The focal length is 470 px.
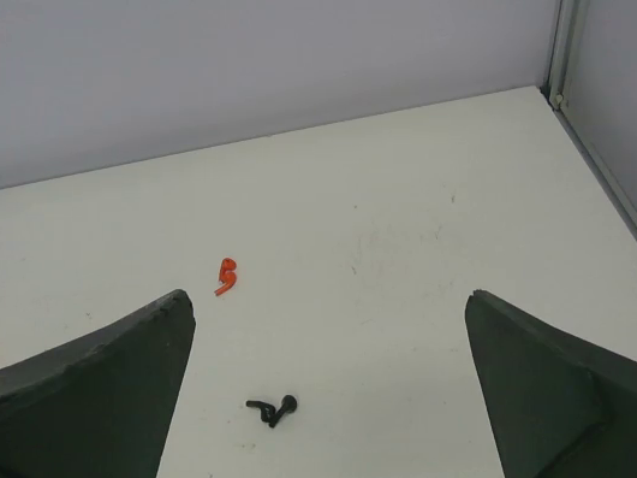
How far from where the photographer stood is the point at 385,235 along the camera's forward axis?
1.772 feet

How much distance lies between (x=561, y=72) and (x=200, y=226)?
1.810 ft

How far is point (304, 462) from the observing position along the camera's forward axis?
0.392 metres

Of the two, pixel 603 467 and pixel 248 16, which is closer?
pixel 603 467

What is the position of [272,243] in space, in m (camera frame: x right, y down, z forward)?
(-0.056, 0.006, 0.570)

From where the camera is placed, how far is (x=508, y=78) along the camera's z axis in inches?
26.95

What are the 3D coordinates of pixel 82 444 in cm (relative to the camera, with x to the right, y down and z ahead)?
(-4.2, 3.7, 8.4)

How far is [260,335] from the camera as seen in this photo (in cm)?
48.6

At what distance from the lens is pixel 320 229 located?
56.8 cm

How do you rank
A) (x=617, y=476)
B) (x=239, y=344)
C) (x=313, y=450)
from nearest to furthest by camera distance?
(x=617, y=476), (x=313, y=450), (x=239, y=344)

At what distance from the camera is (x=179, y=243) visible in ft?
1.987

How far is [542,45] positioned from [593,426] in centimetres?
70.3

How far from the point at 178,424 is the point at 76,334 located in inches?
7.48

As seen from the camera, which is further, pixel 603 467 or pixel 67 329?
pixel 67 329

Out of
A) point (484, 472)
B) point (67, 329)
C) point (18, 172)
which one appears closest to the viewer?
point (484, 472)

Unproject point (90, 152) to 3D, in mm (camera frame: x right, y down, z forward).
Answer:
(-370, -141, 771)

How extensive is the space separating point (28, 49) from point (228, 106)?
274mm

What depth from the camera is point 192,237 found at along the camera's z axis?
60.7cm

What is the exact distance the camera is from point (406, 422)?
396 millimetres

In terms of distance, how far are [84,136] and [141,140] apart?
0.285 feet

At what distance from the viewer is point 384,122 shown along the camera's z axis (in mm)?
685

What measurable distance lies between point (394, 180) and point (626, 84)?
28.2 centimetres

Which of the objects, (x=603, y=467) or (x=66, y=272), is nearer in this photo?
(x=603, y=467)
